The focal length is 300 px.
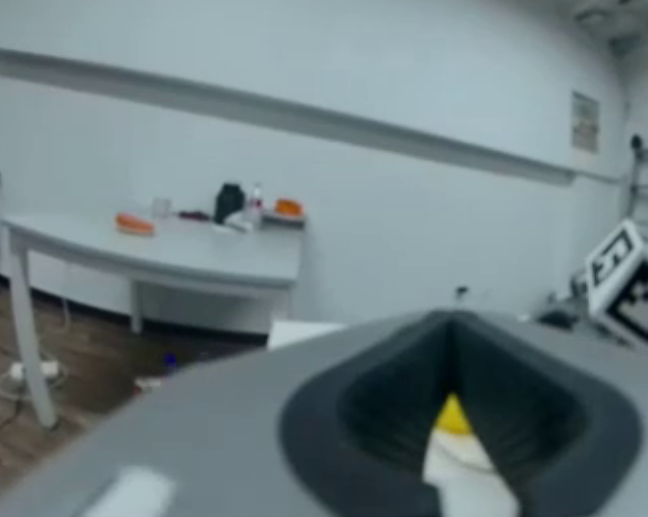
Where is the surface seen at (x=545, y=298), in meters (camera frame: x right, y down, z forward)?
(1.856, 0.474, 2.203)

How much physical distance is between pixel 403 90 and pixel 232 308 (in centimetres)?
167.1

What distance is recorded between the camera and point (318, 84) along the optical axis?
5.234 feet

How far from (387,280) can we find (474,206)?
2.659ft

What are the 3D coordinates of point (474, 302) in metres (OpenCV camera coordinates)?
(1.087, 0.382, 2.121)

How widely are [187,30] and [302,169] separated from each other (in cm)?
107.5

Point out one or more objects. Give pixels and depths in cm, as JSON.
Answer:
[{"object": "corn cob", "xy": [450, 414], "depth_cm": 31.5}]

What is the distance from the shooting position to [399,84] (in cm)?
160.9

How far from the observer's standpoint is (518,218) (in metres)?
1.986

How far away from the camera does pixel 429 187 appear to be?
187.0 cm

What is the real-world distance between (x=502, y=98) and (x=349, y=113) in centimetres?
115.6

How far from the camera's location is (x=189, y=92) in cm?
165.5

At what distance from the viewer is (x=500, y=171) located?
1876 millimetres

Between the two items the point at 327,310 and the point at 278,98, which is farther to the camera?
the point at 327,310

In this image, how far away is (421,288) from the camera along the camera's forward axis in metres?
2.047

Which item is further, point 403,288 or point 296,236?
point 403,288

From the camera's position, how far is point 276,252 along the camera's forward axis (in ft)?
4.003
